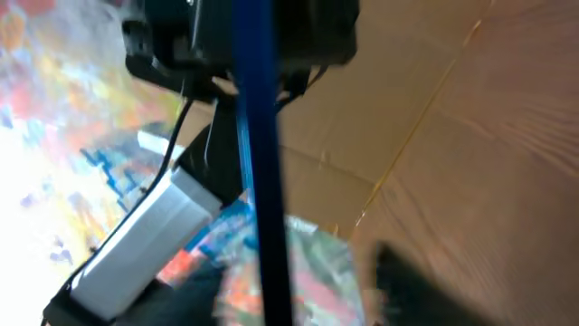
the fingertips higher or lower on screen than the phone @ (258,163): Lower.
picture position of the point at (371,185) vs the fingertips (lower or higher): Higher.
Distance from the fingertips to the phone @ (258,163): 5.0 cm.
